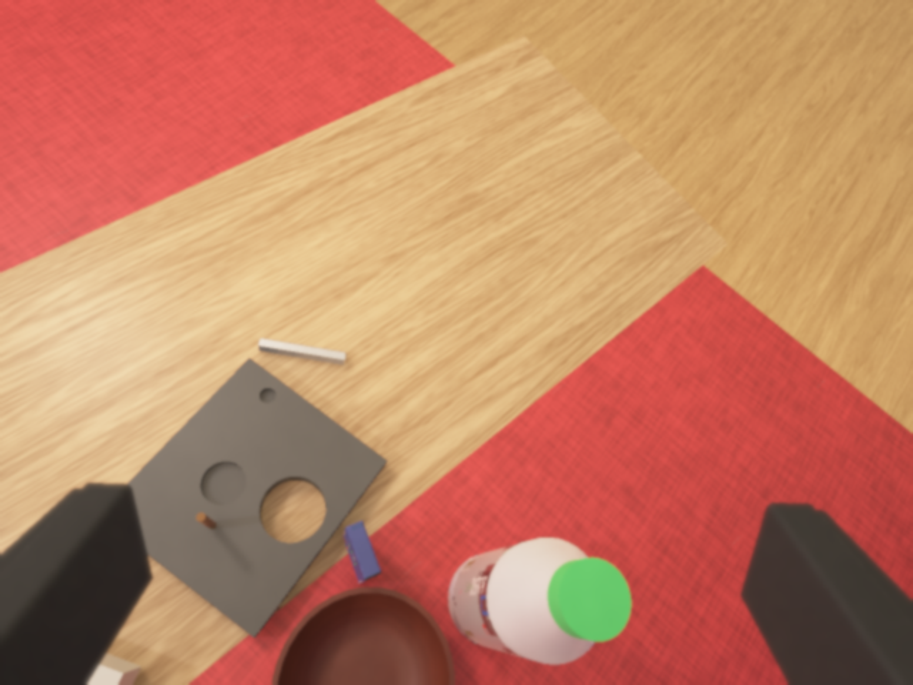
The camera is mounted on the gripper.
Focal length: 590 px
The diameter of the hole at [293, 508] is 3.9 cm.
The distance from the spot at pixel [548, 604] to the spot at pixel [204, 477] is 22.3 cm.
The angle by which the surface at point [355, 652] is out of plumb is 90°.
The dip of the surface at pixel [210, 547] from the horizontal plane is 0°.
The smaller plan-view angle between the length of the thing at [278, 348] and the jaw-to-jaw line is 4°.
